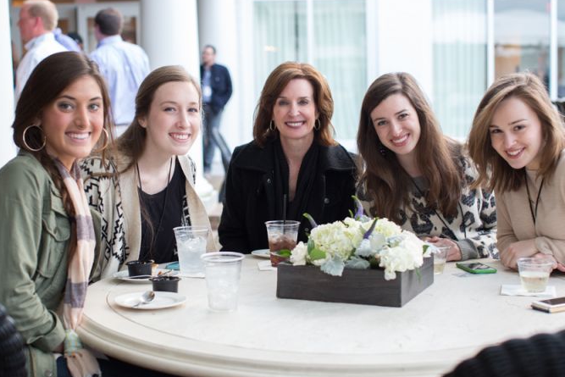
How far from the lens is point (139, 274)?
2.38m

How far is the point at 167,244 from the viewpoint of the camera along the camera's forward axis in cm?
293

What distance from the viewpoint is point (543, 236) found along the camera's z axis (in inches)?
96.3

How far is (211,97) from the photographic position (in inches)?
397

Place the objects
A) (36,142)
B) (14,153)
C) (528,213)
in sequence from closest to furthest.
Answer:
(36,142)
(528,213)
(14,153)

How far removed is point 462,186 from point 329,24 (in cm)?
902

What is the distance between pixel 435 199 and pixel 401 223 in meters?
0.16

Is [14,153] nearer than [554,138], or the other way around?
[554,138]

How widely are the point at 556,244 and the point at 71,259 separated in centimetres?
146

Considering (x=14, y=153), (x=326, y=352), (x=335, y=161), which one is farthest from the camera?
(x=14, y=153)

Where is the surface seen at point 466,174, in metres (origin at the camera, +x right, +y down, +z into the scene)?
(0.73, -0.05, 2.98)

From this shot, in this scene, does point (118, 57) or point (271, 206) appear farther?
point (118, 57)

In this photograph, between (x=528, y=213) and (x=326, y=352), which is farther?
(x=528, y=213)

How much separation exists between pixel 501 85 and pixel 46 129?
149cm

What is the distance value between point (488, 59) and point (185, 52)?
6478mm

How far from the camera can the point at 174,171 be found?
3059 mm

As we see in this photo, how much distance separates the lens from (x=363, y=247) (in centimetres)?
195

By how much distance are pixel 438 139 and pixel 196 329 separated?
1.58 metres

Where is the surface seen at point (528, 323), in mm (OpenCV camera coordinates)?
(582, 319, 1767)

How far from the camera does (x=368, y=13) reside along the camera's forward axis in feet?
37.7

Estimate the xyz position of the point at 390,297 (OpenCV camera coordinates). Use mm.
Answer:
(280, 282, 1927)

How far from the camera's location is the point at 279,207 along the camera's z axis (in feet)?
10.6

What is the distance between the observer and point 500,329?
1709 mm
